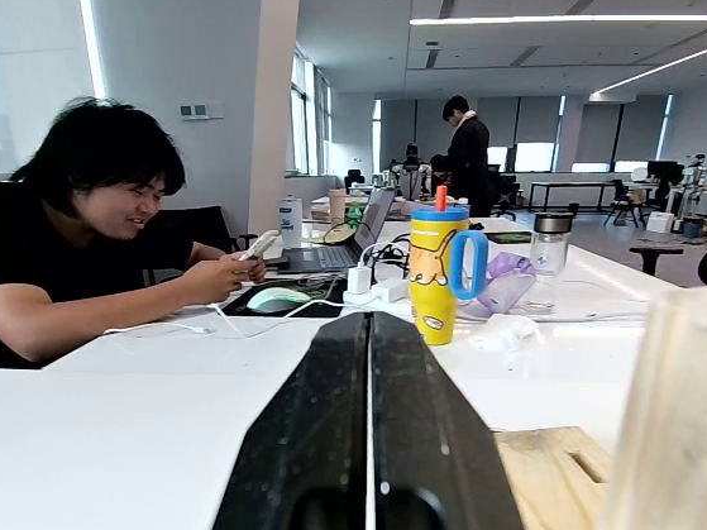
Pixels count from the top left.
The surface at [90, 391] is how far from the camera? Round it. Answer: 47 cm
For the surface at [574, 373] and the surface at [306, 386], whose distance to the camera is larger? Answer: the surface at [574, 373]
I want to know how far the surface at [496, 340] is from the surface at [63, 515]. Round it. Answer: 55 cm
